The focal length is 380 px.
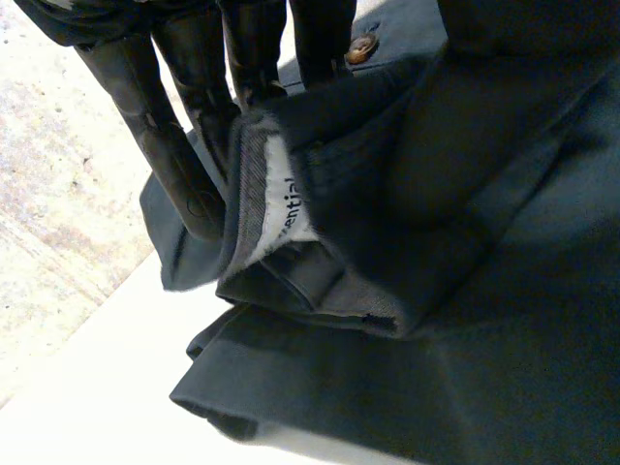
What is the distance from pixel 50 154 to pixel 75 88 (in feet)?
0.362

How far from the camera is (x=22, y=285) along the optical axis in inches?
20.19

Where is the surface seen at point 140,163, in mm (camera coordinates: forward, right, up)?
(622, -279, 119)

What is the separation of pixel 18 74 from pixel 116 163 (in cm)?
16.7

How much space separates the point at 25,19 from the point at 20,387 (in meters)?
0.512

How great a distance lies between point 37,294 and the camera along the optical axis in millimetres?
523

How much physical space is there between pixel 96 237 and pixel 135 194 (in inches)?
3.56

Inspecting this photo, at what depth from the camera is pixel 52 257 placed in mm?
537

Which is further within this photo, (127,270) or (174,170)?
(127,270)

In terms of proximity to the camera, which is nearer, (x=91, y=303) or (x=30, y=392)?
(x=30, y=392)

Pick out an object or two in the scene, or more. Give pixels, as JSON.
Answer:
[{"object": "folded waistband", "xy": [281, 194]}, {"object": "button", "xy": [362, 46]}]

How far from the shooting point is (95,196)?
1.894ft

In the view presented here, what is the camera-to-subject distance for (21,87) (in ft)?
1.741

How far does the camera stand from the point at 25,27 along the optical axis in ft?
1.770

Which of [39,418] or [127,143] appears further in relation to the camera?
[127,143]

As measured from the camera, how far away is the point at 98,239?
57.4cm

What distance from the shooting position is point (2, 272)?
1.643 feet

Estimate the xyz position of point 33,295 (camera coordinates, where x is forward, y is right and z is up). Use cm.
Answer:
(51.9, -38.3, -8.3)
